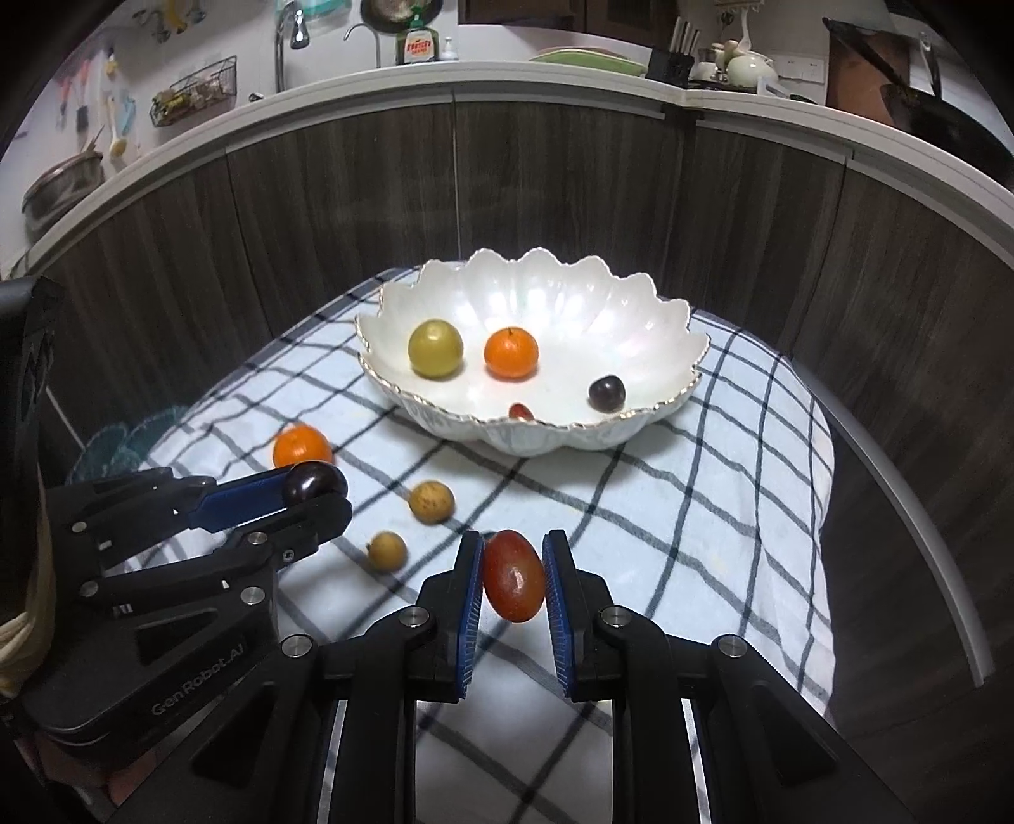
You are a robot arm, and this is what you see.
Relative to the photo, should the small orange seen at [510, 352] be pushed down or up so it arrives at the oval red fruit seen at [513, 575]?
Down
In the camera image, is the oval red fruit seen at [513, 575] up or down from the yellow-green round fruit seen at [435, 349]?
Down
I need the image direction: is the oval red fruit seen at [513, 575] up or down from the white scalloped bowl seen at [634, 330] in this shot?
Down
Is the yellow-green round fruit seen at [435, 349] to the left or right of the dark cherry-like fruit seen at [606, 393] in the image?
Left
